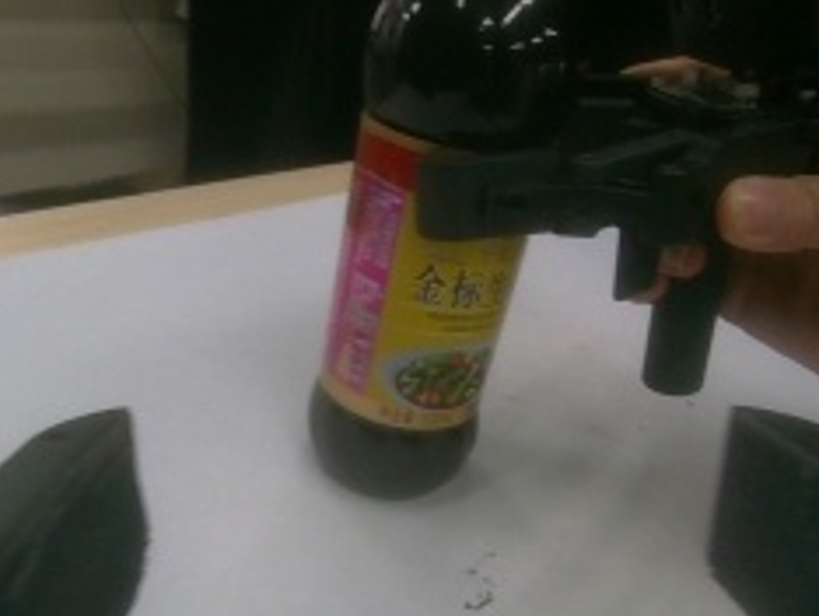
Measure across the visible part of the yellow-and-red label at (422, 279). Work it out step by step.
Real size ≈ 5.6 cm
Endpoints: (341, 266), (510, 294)
Size in pixels = √((510 − 341)² + (294 − 266)²) = 171 px
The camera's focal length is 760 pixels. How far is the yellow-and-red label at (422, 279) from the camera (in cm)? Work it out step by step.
Distance from the camera = focal length × real size / size in pixels = 760 × 5.6 / 171 = 24.9 cm
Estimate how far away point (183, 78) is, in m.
1.797
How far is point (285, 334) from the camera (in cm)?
38.1
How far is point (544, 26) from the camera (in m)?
0.202
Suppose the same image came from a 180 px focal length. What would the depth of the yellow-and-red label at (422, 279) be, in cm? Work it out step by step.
Distance from the camera = focal length × real size / size in pixels = 180 × 5.6 / 171 = 5.9 cm
